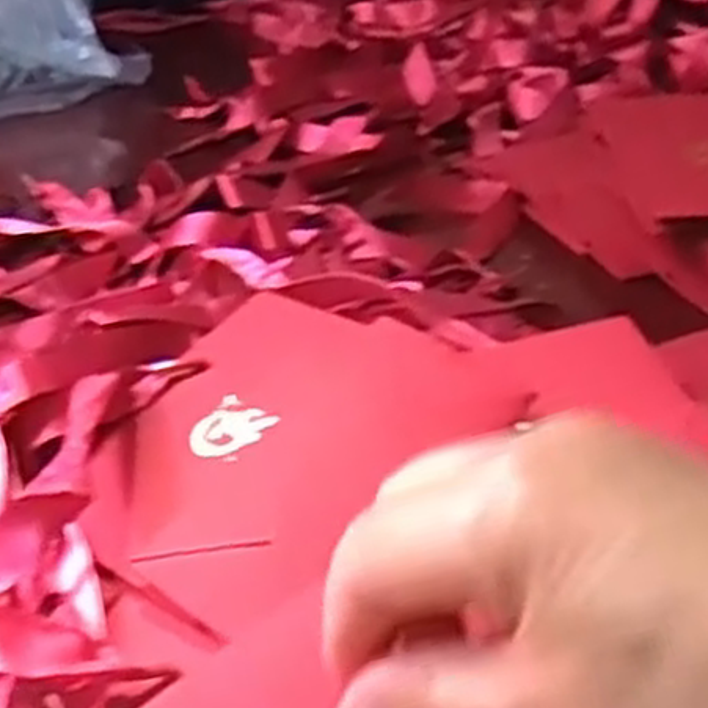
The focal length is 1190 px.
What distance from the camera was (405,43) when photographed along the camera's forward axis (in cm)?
91.4

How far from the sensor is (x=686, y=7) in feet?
2.62

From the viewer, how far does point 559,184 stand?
699 mm

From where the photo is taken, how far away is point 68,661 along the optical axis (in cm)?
36.4

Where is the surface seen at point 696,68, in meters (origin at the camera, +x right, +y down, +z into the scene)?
(0.223, -0.187, 0.789)

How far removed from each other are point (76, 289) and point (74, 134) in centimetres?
32.8

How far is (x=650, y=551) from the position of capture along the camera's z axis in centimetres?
21.4

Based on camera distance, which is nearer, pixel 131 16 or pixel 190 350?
pixel 190 350

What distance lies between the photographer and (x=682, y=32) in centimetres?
79.4

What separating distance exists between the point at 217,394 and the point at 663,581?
27.7 cm

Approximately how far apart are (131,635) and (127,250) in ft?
1.03

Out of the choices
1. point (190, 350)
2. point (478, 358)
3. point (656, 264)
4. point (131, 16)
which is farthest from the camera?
point (131, 16)

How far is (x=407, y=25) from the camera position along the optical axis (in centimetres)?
97.6

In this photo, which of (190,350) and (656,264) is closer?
(190,350)

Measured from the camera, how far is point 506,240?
679 millimetres

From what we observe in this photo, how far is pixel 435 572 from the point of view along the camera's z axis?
0.23m

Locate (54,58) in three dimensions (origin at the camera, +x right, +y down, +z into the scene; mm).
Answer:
(-234, -230, 913)

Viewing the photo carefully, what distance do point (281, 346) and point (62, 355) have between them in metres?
0.09

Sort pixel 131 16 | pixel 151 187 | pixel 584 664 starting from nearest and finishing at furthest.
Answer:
1. pixel 584 664
2. pixel 151 187
3. pixel 131 16

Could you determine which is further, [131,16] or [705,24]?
[131,16]

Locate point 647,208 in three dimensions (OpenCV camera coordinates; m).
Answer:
(0.157, -0.078, 0.645)

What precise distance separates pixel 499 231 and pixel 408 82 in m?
0.24
